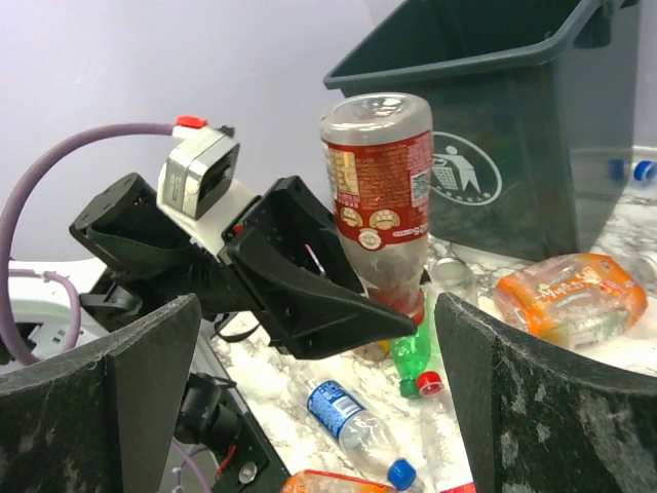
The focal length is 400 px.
Question: What's farther from the viewpoint: the spot at pixel <134, 393> or the spot at pixel <175, 103>?
Answer: The spot at pixel <175, 103>

Question: How far is the spot at pixel <333, 81> from where the picture was taken?
Answer: Around 52.4 cm

Question: Does the spot at pixel <85, 254> appear closer to the camera than the spot at pixel <352, 297> in this picture?
Answer: No

Question: What's farther from the viewpoint: the spot at pixel <108, 442> or the spot at pixel <275, 218>?
Answer: The spot at pixel <275, 218>

Question: Please compute the straight-line distance between the spot at pixel <275, 218> and the spot at pixel <333, 81>.
Answer: Around 32.4 cm

